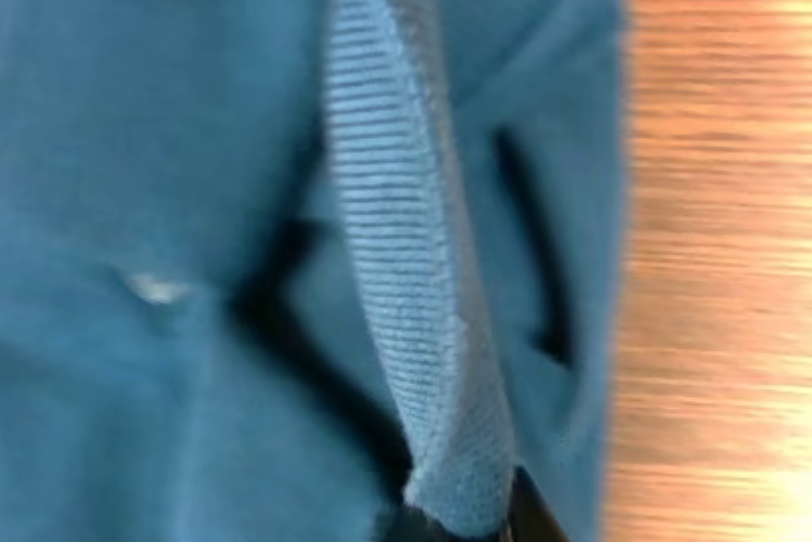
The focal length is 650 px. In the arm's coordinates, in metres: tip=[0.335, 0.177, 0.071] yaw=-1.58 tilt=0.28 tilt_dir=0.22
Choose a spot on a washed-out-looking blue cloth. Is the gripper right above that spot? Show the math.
Washed-out-looking blue cloth: pixel (213, 115)
Spot straight below the gripper: (504, 341)
Error right in the image ≈ -0.074 m
Error up in the image ≈ 0.057 m
Image right, in the arm's axes = (cos(yaw), sin(yaw)) = (cos(-1.58), sin(-1.58)) = (-0.009, -1.000)
Image up, in the arm's axes = (-sin(yaw), cos(yaw)) = (1.000, -0.009)
Move = error right × image right + error up × image up = -0.074 × (-0.009, -1.000) + 0.057 × (1.000, -0.009) = (0.058, 0.073) m
New position = tip + move = (0.335, 0.177) + (0.058, 0.073) = (0.393, 0.250) m
Distance to move = √(0.058² + 0.073²) = 0.093 m
Lined up (within 0.02 m)? 0.093 ≥ 0.02, so no
